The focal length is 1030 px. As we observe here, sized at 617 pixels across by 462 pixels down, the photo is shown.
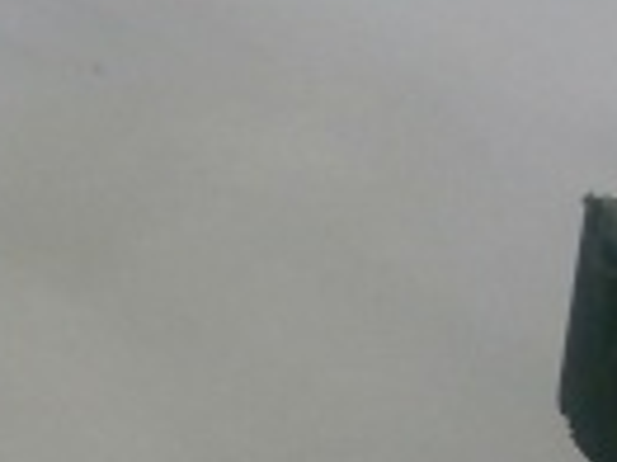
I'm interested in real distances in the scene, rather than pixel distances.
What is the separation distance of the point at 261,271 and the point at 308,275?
0.40 inches

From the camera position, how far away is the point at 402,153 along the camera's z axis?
0.245 meters

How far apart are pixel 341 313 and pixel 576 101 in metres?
0.087

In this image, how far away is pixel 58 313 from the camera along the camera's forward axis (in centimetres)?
21.1

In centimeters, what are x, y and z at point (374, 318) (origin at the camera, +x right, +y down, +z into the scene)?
(1.3, 1.8, 21.4)

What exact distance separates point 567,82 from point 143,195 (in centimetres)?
10.9

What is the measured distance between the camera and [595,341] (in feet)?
0.325

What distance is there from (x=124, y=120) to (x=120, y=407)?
0.267ft

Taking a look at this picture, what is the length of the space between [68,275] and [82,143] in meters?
0.040

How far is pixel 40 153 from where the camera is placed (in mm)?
241

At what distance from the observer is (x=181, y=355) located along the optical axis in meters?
0.206

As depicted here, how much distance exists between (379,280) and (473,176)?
0.125 feet

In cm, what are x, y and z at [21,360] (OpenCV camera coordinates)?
(-5.9, 2.6, 20.3)

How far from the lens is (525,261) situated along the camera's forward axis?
22.5cm

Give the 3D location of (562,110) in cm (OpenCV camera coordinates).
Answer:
(6.0, -2.8, 25.6)

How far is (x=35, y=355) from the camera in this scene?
0.669 ft

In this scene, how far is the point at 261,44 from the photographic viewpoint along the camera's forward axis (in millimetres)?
269

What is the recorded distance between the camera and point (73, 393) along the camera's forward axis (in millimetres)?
199
